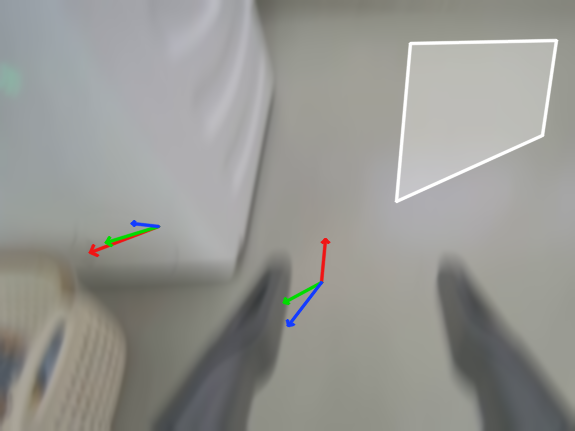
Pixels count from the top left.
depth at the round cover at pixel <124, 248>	44.4 centimeters
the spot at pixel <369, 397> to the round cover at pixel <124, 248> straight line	30.6 centimeters
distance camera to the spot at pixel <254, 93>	58.9 centimeters
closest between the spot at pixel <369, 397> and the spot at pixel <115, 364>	the spot at pixel <369, 397>
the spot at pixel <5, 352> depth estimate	45.6 centimeters
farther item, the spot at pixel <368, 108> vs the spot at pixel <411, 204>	the spot at pixel <368, 108>
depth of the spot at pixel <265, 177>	58.9 centimeters
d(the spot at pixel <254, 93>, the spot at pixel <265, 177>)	13.1 centimeters
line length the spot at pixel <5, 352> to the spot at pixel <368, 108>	59.7 centimeters
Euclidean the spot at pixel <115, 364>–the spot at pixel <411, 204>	39.5 centimeters
